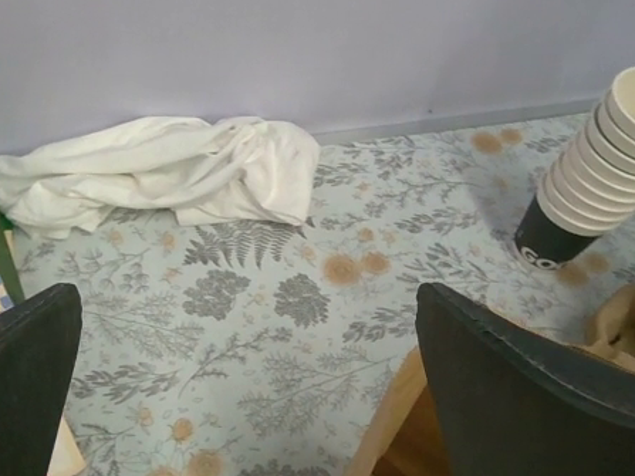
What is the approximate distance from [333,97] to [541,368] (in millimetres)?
690

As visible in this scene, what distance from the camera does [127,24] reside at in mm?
579

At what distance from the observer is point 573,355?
100 millimetres

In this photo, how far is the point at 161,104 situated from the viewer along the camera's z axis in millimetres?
676

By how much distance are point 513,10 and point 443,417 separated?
697mm

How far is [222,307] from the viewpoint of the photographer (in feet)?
2.075

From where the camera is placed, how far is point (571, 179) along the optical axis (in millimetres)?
601

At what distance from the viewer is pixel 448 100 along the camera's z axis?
827 millimetres

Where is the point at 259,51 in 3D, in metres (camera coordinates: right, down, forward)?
(-0.065, -0.204, 0.658)

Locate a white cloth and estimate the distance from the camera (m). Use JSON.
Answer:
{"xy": [152, 172], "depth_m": 0.668}

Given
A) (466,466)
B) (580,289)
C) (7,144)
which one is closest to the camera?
(466,466)

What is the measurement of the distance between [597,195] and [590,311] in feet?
0.546

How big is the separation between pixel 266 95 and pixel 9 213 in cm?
31.7

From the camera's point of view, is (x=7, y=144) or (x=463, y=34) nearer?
(x=7, y=144)

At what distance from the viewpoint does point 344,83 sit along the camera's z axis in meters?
0.739

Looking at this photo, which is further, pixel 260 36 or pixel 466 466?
pixel 260 36

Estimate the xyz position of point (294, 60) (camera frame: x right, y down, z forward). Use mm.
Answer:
(-27, -202, 685)

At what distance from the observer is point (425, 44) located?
0.729 metres
